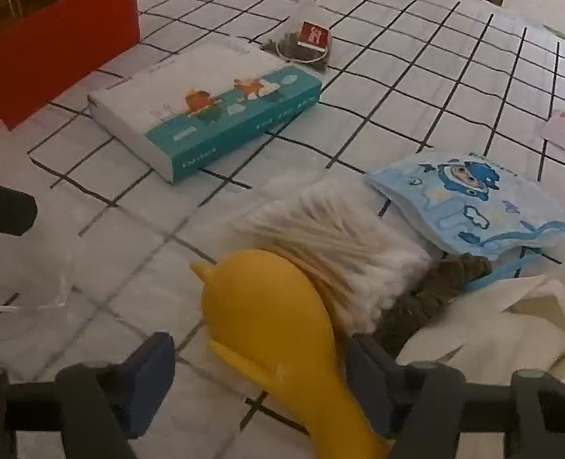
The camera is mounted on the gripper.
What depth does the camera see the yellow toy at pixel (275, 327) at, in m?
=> 0.160 metres
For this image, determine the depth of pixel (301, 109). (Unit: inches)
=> 11.4 inches
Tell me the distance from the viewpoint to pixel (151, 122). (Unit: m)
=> 0.245 metres
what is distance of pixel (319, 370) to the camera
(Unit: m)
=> 0.154 metres
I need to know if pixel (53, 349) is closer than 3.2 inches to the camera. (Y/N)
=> N
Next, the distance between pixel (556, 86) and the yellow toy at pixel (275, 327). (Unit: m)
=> 0.344 metres
